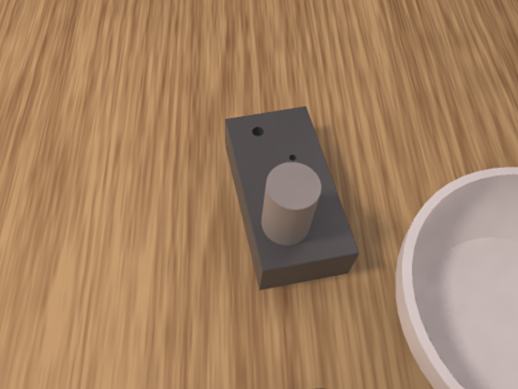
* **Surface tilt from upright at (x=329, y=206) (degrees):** 90
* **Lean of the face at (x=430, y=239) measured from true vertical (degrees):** 37
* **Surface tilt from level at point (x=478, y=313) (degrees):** 0
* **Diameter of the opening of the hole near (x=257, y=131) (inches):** 0.3
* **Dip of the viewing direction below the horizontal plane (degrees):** 61
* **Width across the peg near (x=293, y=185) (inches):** 1.0
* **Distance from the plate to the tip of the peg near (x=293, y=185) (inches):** 1.6
